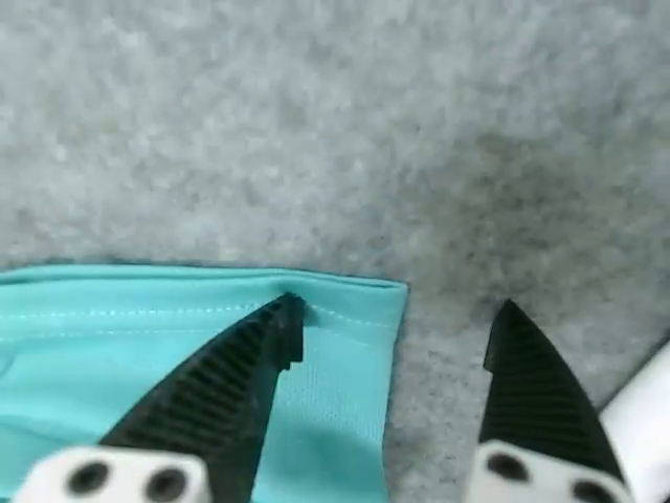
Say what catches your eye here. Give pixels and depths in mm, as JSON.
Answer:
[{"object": "teal shirt", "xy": [157, 314], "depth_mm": 122}]

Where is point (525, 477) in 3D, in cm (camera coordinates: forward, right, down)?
(7.3, 3.0, 3.5)

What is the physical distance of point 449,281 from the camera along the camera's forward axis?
0.374 feet

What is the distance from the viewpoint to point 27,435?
0.134 metres

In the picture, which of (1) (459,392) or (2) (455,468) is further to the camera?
(2) (455,468)

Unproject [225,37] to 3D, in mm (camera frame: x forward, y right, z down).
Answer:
(86, -19, -38)

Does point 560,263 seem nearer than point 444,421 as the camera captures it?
Yes

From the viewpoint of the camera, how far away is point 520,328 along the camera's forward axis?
4.24 inches

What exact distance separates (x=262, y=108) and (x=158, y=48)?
21 millimetres

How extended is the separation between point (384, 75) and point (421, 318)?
0.201 ft

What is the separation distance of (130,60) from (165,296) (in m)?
0.056

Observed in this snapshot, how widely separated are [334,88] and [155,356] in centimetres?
8.5

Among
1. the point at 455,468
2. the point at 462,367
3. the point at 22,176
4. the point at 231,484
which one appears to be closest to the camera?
the point at 231,484

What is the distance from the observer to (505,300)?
0.381 feet

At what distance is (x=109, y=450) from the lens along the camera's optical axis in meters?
0.077

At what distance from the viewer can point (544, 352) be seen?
10.0 cm

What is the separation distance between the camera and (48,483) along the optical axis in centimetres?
7.0

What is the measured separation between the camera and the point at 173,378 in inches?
3.74
